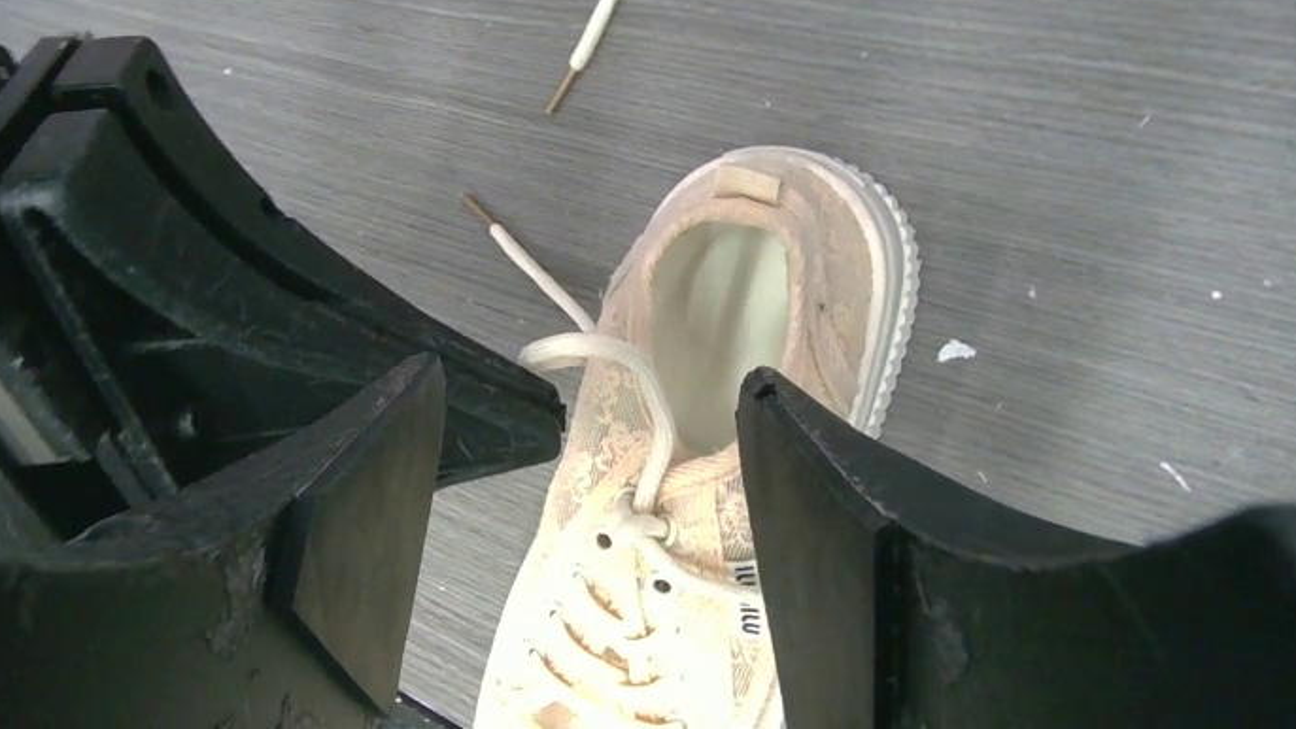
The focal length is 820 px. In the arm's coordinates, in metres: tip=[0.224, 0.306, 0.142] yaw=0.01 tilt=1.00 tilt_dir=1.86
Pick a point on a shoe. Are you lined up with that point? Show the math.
Shoe: at (766, 274)
Where the gripper would land, going straight down: (692, 372)
Gap right in the image ≈ 0.020 m
Gap up in the image ≈ 0.024 m
Image right, in the arm's axes = (cos(yaw), sin(yaw)) = (cos(0.01), sin(0.01)) = (1.000, 0.010)
Image up, in the arm's axes = (-sin(yaw), cos(yaw)) = (-0.010, 1.000)
Move = gap right × image right + gap up × image up = 0.020 × (1.000, 0.010) + 0.024 × (-0.010, 1.000) = (0.020, 0.024) m
Goal = tip + move = (0.224, 0.306) + (0.020, 0.024) = (0.244, 0.330) m
Distance to move = √(0.020² + 0.024²) = 0.031 m
Lined up (within 0.02 m)? 0.031 ≥ 0.02, so no
